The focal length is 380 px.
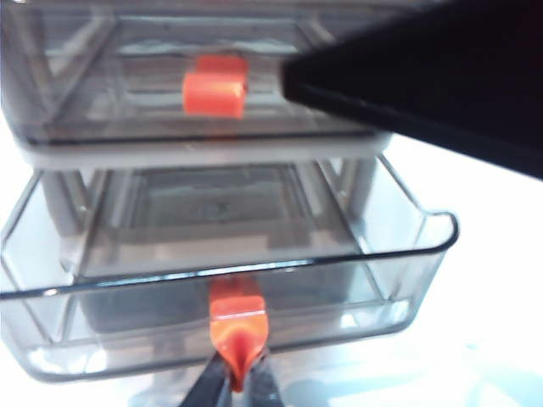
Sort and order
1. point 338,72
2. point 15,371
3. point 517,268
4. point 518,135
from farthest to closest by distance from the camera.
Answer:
point 517,268 → point 15,371 → point 338,72 → point 518,135

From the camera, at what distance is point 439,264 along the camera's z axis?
239 mm

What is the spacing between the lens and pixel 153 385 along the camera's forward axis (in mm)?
175

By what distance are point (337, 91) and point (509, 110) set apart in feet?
0.14

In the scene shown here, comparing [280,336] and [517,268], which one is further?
[517,268]

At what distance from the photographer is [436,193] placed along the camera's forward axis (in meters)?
0.31

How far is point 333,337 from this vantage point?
19.3 centimetres

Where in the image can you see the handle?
[236,318]

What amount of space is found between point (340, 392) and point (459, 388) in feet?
0.18

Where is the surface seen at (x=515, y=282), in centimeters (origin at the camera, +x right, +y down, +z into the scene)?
(14.5, 4.8, 23.8)

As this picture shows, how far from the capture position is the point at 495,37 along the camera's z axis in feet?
0.29

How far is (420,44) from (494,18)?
0.02 meters

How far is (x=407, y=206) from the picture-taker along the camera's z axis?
0.30 metres

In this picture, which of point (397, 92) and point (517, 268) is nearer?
point (397, 92)

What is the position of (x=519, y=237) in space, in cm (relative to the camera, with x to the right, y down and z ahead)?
(17.0, 2.4, 27.3)

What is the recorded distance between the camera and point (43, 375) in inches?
6.77

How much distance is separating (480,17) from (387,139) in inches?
1.82

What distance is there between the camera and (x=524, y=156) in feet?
0.27
